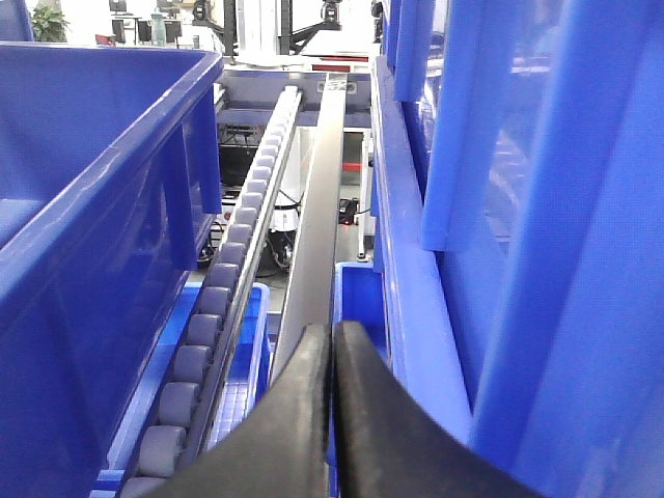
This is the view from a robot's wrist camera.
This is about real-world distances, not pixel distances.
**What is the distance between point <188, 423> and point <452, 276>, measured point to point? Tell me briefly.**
Straight line: 7.9 inches.

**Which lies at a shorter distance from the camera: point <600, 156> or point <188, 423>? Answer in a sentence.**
Point <600, 156> is closest.

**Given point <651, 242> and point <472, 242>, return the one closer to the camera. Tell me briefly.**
Closer: point <651, 242>

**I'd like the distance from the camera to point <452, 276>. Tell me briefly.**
8.2 inches, roughly.

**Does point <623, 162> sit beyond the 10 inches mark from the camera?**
No.

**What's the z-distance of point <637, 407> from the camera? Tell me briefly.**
Around 4.0 inches.

